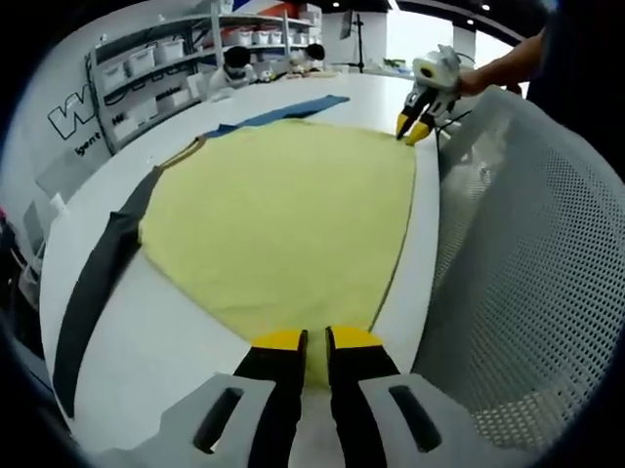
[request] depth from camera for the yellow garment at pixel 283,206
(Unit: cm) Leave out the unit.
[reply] 20.2
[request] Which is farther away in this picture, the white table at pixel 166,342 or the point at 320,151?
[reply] point at 320,151
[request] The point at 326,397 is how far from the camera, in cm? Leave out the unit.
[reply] 9.4
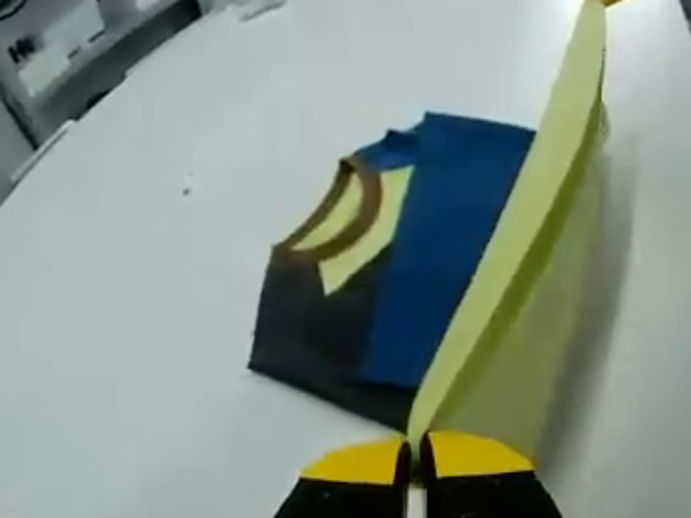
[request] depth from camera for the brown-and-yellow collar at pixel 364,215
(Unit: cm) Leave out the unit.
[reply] 39.0
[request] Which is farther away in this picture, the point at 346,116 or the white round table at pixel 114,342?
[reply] point at 346,116
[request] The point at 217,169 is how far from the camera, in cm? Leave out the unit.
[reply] 50.7
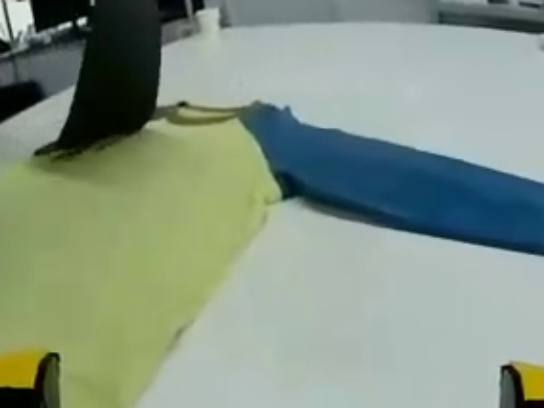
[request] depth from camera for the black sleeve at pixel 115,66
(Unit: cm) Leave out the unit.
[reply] 36.9
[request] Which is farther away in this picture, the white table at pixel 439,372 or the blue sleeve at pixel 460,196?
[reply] blue sleeve
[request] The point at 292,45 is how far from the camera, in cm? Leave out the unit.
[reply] 85.9
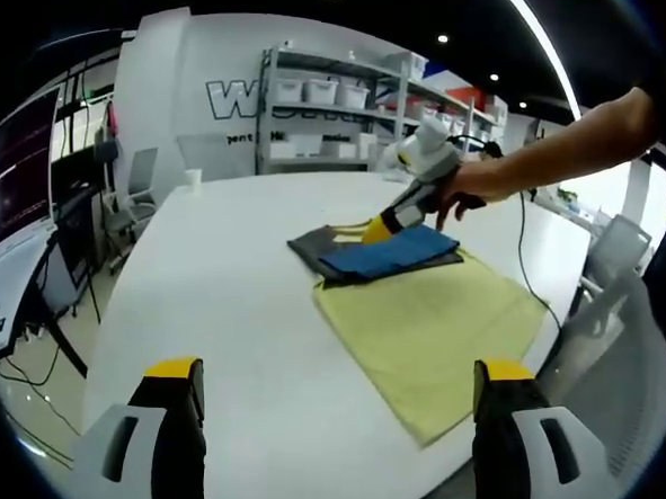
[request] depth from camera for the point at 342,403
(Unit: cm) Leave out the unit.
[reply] 18.0
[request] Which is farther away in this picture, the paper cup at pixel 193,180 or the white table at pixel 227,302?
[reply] paper cup
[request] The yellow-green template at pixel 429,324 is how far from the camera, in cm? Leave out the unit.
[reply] 27.2
